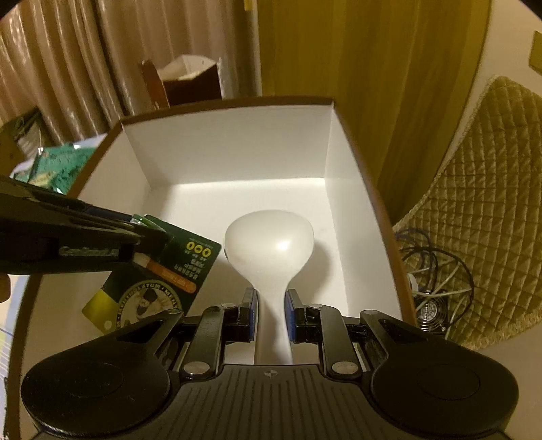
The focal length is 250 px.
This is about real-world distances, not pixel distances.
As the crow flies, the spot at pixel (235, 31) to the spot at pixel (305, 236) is 120 centimeters.
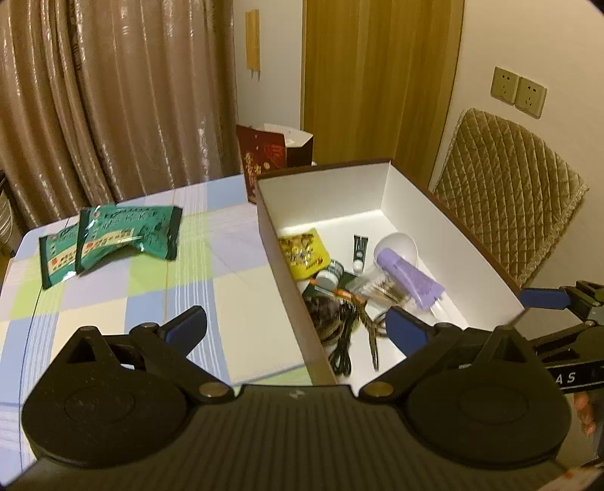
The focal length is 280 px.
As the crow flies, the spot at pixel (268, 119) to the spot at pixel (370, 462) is 91 centimeters.
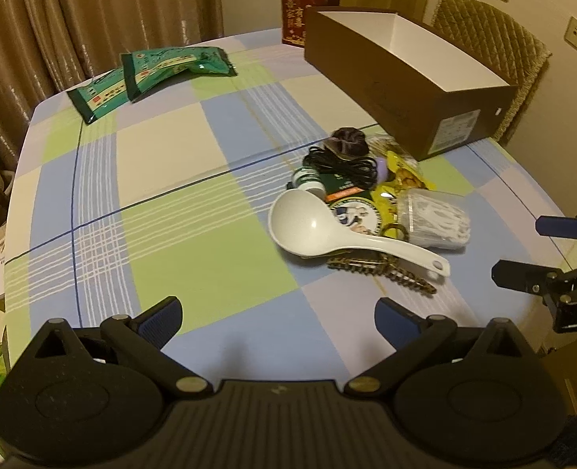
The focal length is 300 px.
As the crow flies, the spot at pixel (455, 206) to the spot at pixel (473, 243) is 6 centimeters.
